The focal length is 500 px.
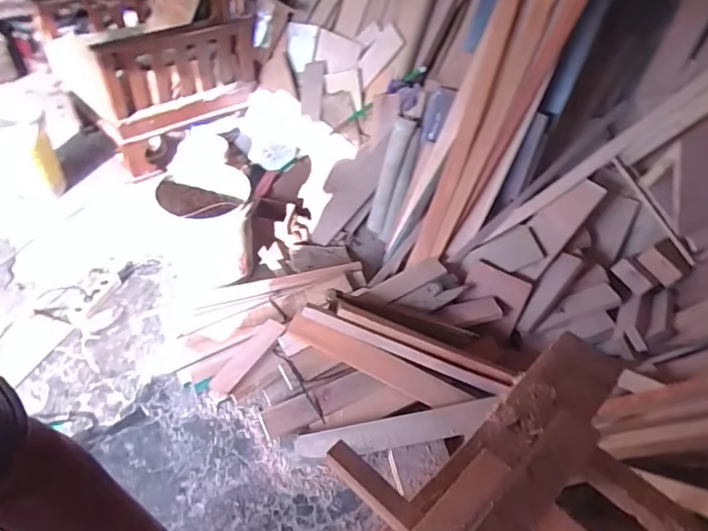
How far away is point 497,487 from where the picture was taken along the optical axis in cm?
63.8

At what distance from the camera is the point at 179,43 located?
207.2cm

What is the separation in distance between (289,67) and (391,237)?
3.168 feet

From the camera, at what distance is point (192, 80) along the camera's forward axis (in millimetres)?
2138

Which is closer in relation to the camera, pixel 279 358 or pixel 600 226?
pixel 279 358

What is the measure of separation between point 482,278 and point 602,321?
0.398 metres

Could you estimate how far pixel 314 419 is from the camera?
1.427 meters

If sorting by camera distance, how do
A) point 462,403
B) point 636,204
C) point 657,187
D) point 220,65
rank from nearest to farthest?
point 462,403
point 657,187
point 636,204
point 220,65

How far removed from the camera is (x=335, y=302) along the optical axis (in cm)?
149.6

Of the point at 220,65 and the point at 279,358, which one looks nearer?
the point at 279,358

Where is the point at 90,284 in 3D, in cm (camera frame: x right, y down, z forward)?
(-92.2, 6.8, 174.8)

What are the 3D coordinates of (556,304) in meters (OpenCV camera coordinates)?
(0.674, 0.131, 1.665)

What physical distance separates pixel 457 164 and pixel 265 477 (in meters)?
1.208

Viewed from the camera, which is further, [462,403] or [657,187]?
[657,187]

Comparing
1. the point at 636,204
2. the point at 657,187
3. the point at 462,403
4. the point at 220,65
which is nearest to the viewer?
the point at 462,403

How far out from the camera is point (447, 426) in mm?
1364

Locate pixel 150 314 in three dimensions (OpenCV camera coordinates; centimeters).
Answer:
(-69.3, 16.9, 170.2)

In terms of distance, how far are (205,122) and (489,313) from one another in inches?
60.15

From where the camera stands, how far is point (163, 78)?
2001 mm

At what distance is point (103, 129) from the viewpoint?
2096mm

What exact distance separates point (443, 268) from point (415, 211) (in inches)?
12.23

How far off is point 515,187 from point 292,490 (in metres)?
1.241

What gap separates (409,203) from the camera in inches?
76.49
